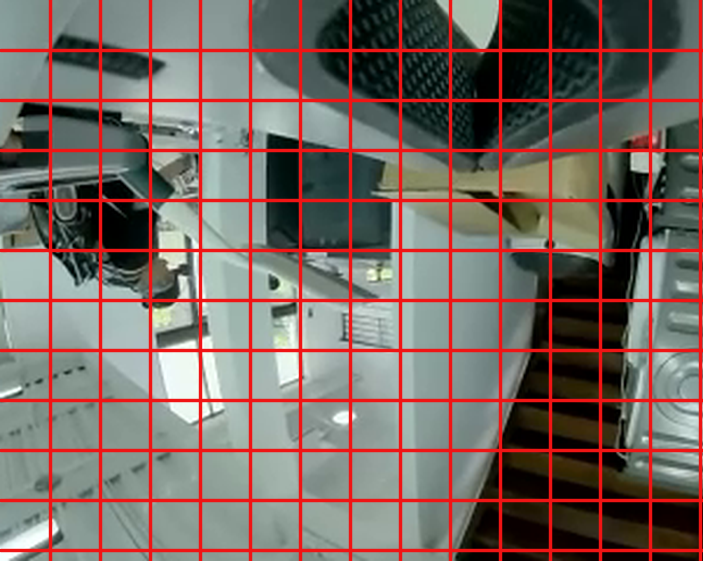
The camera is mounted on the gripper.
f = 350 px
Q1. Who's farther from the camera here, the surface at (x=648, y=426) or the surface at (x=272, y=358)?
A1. surface at (x=272, y=358)

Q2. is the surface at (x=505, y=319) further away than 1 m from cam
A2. Yes

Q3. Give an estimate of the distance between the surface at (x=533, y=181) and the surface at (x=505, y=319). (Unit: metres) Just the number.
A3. 1.50

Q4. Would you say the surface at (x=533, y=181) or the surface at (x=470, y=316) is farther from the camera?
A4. surface at (x=470, y=316)

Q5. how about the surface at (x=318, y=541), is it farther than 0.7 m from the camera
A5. Yes

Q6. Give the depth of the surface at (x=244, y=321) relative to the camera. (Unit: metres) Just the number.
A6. 1.77

